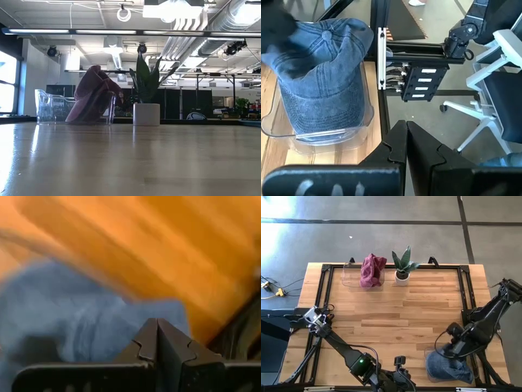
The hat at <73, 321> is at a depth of 9 inches.
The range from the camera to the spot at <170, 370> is 3 inches.
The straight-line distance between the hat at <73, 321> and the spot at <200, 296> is 7 inches.
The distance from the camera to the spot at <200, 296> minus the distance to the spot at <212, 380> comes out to 8 inches.
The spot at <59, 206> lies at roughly 9 inches from the camera.
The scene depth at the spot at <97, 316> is 9 inches.
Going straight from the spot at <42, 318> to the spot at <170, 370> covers 9 inches.
